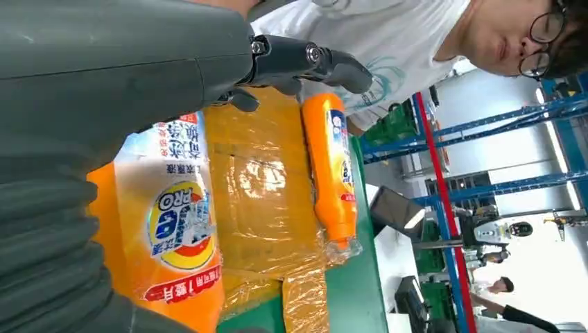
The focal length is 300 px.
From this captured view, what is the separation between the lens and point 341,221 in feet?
1.56

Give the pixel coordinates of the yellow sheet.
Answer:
(263,188)

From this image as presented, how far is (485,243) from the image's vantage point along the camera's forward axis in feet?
8.79
